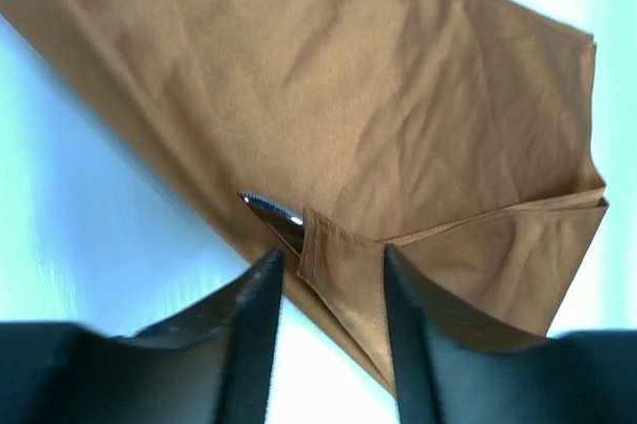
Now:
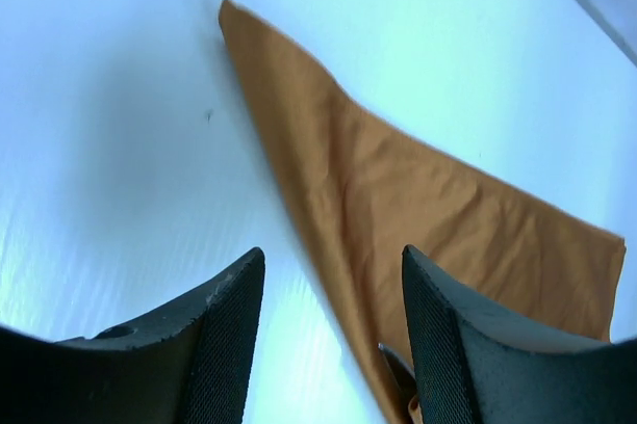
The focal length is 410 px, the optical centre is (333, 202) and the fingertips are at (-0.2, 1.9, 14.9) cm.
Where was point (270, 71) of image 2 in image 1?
out of view
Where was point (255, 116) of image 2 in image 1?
out of view
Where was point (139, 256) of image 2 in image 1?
out of view
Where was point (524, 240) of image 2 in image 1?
[453, 34]
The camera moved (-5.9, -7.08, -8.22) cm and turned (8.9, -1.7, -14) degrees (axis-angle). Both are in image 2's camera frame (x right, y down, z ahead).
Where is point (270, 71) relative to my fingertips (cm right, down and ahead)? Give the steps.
Match in image 1: out of view, so can't triangulate
Depth by eye ~ 18.3 cm
Right of the camera = (x - centre x) * depth / focal length = (270 - 333) * 18.3 / 410 = -2.8 cm
Down from the camera = (y - centre y) * depth / focal length = (71 - 202) * 18.3 / 410 = -5.8 cm
Offset = (right, down, depth) - fingertips = (-2.8, -5.8, 18.3) - (-0.2, 1.9, 14.9) = (-2.6, -7.7, 3.4) cm
Between the fingers? no
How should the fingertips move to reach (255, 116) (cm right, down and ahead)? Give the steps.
Match in image 1: out of view, so can't triangulate
Depth by eye ~ 18.7 cm
Right of the camera = (x - centre x) * depth / focal length = (255 - 333) * 18.7 / 410 = -3.6 cm
Down from the camera = (y - centre y) * depth / focal length = (116 - 202) * 18.7 / 410 = -3.9 cm
Offset = (right, down, depth) - fingertips = (-3.6, -3.9, 18.7) - (-0.2, 1.9, 14.9) = (-3.4, -5.8, 3.8) cm
Between the fingers? no
